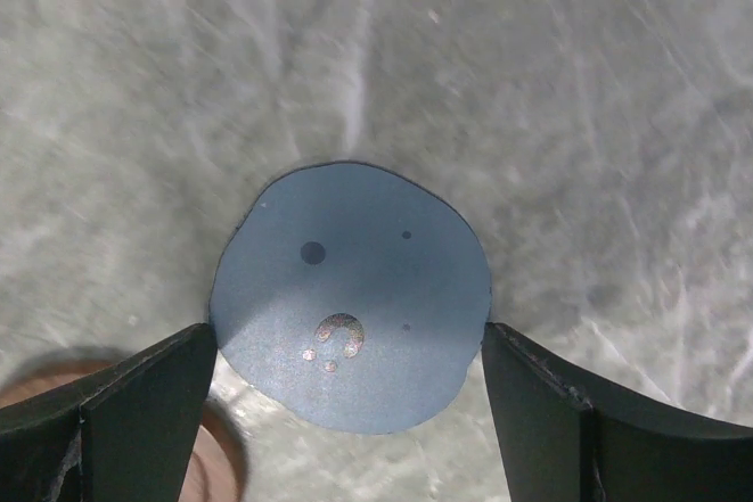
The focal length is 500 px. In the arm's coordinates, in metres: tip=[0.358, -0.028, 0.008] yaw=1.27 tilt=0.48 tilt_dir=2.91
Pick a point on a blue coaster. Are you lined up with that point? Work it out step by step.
Blue coaster: pixel (354, 273)
Spot straight below the gripper: (347, 331)
Gap right in the picture: about 0.003 m
Gap up in the picture: about 0.019 m
Picture right, in the arm's axes = (cos(yaw), sin(yaw)) = (cos(1.27), sin(1.27)) = (0.296, 0.955)
Picture up, in the arm's axes = (-sin(yaw), cos(yaw)) = (-0.955, 0.296)
Move = gap right * picture right + gap up * picture up = 0.003 * (0.296, 0.955) + 0.019 * (-0.955, 0.296) = (-0.017, 0.008) m
Target = tip + move = (0.358, -0.028) + (-0.017, 0.008) = (0.341, -0.020) m
Distance to move = sqrt((-0.017)^2 + 0.008^2) = 0.019 m
Lined up (within 0.02 m)? 0.019 < 0.02, so yes
